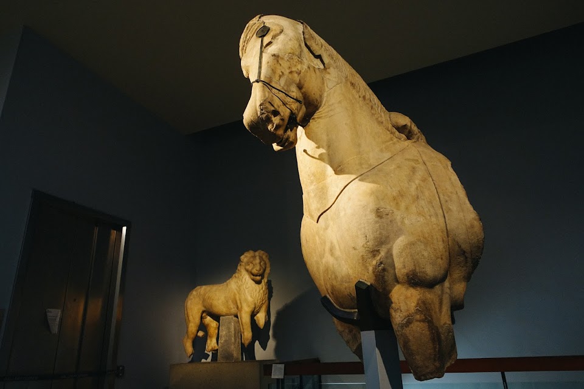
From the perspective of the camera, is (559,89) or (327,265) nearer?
(327,265)

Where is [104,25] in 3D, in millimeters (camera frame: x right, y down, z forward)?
(-1345, -1209, 2938)

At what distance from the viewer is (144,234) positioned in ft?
11.6

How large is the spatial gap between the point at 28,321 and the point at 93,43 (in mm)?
2003

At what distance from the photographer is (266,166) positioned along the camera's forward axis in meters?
4.14

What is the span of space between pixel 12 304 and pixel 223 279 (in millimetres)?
1868

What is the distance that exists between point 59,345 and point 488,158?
335 cm

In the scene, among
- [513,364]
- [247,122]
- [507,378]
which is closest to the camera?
[247,122]

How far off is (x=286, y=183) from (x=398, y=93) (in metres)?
1.33

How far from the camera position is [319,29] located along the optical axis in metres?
3.02

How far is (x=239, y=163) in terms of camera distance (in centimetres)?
434

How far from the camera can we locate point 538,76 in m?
3.21

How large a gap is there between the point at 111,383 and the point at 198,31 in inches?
103

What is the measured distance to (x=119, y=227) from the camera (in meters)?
3.33

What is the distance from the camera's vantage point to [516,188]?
304 centimetres

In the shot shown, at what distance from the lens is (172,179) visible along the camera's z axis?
4.08m

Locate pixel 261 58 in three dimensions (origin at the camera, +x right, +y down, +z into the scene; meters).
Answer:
(-0.08, -0.37, 1.11)

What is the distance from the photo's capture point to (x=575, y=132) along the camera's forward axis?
2.97 metres

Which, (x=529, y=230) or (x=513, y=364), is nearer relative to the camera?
(x=513, y=364)

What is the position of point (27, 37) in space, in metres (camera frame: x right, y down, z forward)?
(-1.85, -1.09, 2.86)

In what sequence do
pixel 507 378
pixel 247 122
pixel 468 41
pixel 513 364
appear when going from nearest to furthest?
pixel 247 122 < pixel 513 364 < pixel 507 378 < pixel 468 41

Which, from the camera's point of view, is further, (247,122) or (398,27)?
(398,27)

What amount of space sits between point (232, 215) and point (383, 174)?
123 inches
